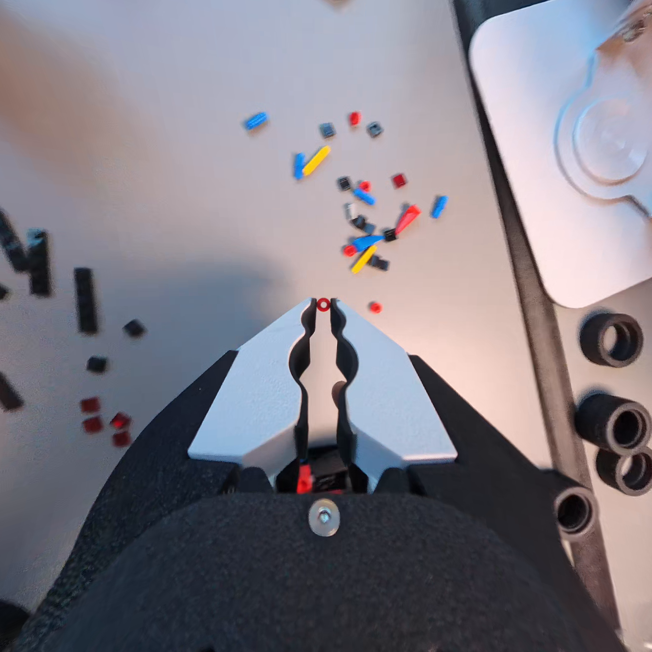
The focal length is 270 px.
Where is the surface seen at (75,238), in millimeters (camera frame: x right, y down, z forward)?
(-157, -55, 172)

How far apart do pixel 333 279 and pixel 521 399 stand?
0.584 feet

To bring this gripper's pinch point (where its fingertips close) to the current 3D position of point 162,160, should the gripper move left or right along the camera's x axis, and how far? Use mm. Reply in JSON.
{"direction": "left", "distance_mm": 106}

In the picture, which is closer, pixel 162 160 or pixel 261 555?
pixel 261 555

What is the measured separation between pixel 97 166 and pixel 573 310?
1.176 feet

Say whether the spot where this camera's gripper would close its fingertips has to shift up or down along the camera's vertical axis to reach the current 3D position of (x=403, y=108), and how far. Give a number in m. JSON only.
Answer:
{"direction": "up", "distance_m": 0.143}

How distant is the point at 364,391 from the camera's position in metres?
0.080

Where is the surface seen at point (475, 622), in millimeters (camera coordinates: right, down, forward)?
(21, 42, 39)

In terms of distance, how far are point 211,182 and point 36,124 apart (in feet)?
0.344

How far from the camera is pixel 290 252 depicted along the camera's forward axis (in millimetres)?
191

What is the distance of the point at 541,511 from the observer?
0.055 meters

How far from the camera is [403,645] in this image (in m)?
0.037

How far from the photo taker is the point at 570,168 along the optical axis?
208 mm

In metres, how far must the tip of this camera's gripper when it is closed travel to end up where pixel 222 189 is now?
0.108

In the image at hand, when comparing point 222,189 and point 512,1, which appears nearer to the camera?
point 222,189

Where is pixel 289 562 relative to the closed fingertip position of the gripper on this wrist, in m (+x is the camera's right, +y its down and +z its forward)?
(-0.006, 0.053, -0.109)

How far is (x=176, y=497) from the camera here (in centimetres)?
5.6

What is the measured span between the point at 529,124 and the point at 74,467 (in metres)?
0.400

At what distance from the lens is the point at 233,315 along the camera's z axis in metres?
0.187

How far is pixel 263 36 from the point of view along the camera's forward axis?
18.3 cm

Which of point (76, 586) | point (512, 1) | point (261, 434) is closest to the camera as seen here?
point (76, 586)

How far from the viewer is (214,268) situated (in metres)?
0.184

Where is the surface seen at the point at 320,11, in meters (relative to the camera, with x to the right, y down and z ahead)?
(-0.004, -0.215, 0.187)

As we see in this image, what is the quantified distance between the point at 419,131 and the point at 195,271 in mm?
189

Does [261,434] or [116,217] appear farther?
[116,217]

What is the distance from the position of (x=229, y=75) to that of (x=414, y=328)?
213mm

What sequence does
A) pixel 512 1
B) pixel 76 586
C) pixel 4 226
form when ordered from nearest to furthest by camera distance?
pixel 76 586 < pixel 4 226 < pixel 512 1
